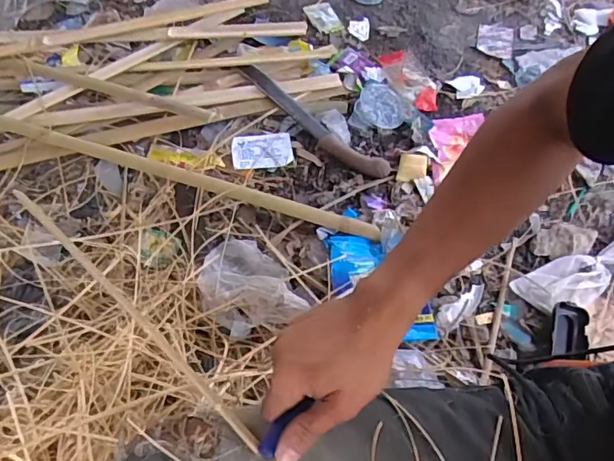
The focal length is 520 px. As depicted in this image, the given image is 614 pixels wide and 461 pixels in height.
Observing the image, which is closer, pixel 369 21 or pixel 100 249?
pixel 100 249

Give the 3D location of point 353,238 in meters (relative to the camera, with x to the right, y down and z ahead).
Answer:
(0.075, 0.013, 0.831)

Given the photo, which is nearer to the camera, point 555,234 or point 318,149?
point 555,234

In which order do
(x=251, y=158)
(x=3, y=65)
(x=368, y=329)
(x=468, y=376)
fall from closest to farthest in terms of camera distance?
(x=368, y=329)
(x=468, y=376)
(x=251, y=158)
(x=3, y=65)

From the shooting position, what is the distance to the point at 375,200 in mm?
865

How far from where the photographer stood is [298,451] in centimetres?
38.7

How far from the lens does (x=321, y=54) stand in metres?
1.01

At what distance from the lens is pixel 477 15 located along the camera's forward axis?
1.11 metres

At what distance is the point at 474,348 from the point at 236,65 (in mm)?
667

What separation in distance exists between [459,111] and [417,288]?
66.6 centimetres

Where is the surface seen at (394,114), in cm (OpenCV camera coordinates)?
(16.3, -21.5, 95.9)

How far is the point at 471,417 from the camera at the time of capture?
44.3 cm

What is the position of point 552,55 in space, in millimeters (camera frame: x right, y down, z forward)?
(504, -359, 1060)

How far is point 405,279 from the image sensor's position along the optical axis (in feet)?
1.31

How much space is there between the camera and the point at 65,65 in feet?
3.35

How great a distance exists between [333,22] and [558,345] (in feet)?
2.48

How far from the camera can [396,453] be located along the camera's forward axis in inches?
16.87

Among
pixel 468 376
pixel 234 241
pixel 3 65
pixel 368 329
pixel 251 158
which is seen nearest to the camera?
pixel 368 329

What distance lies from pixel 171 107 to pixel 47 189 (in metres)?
0.26

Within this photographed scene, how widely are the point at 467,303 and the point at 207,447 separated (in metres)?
0.48

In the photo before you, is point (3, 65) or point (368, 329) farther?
point (3, 65)

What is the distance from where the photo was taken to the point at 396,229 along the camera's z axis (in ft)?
2.71

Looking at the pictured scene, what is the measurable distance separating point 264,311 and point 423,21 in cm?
73.4
